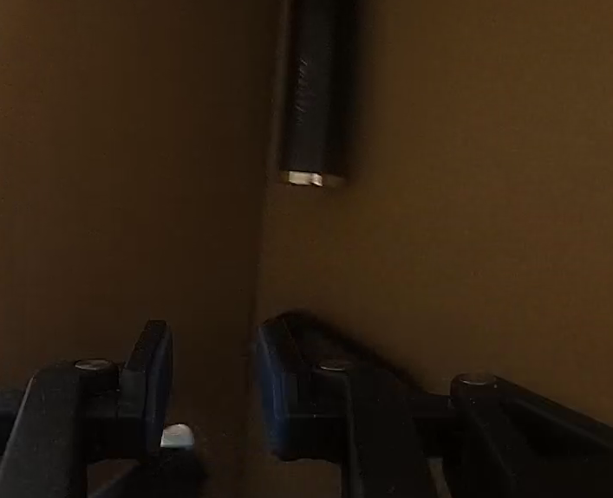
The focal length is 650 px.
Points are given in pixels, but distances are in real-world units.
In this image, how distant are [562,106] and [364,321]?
3.43 inches

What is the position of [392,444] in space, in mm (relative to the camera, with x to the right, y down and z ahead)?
(11, 24, 78)

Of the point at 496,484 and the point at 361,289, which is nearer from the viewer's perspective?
the point at 496,484

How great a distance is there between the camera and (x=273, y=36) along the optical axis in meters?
0.228

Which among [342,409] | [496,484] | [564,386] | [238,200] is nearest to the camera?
[496,484]

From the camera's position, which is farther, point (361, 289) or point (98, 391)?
point (361, 289)

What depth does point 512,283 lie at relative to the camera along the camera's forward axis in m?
0.166

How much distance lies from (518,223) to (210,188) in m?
0.104

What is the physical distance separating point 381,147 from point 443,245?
36mm

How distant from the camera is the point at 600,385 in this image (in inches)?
5.82

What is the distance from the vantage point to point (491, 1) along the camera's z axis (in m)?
0.166

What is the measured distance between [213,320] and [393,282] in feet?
0.222

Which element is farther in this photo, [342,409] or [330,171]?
[330,171]

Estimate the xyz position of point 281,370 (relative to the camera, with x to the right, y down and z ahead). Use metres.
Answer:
(-0.004, 0.020, 0.108)

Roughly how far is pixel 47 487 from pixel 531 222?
13.5cm

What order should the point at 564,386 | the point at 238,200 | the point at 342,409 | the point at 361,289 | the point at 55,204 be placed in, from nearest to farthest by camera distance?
the point at 342,409 < the point at 564,386 < the point at 55,204 < the point at 361,289 < the point at 238,200

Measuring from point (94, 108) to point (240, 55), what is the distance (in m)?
0.059

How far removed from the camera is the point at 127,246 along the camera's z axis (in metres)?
0.197

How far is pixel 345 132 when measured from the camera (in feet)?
0.658

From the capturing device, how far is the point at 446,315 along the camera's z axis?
179mm

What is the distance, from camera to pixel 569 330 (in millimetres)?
154

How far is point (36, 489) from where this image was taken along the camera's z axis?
0.205ft

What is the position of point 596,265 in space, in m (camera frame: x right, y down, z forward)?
(0.072, 0.005, 0.149)
